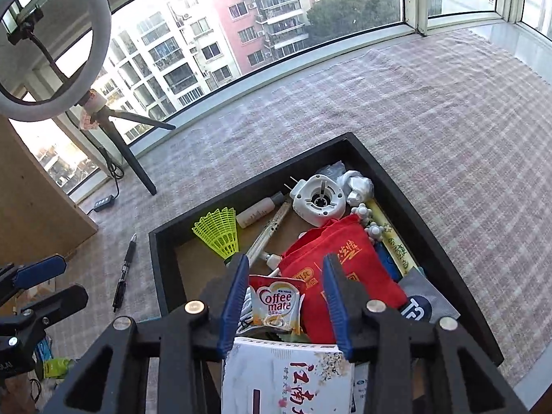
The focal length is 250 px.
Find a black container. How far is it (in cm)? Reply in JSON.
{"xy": [345, 148], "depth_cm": 33.5}
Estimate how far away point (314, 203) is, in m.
0.305
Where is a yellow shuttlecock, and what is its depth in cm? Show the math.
Pixel: (217, 229)
Edges: (207, 214), (238, 245)
Span in the image = sqrt((238 - 207)^2 + (245 - 214)^2) = 44 px
Real span: about 5.6 cm
Distance from the camera = focal length * real span / span in the image = 250 * 5.6 / 44 = 31.8 cm
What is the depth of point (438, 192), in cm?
30.6
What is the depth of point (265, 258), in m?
0.302
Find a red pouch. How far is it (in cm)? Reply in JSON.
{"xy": [343, 238], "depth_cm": 24.3}
